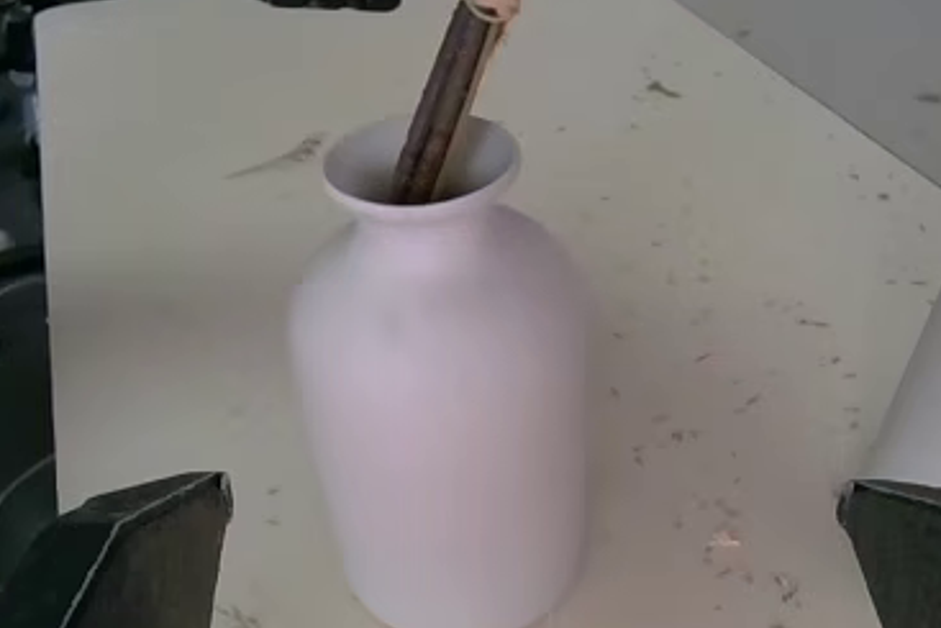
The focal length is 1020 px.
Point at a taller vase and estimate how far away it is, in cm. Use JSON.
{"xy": [442, 316], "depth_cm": 22.9}
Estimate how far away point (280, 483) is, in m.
0.351
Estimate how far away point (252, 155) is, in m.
0.530
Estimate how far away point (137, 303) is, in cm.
43.7
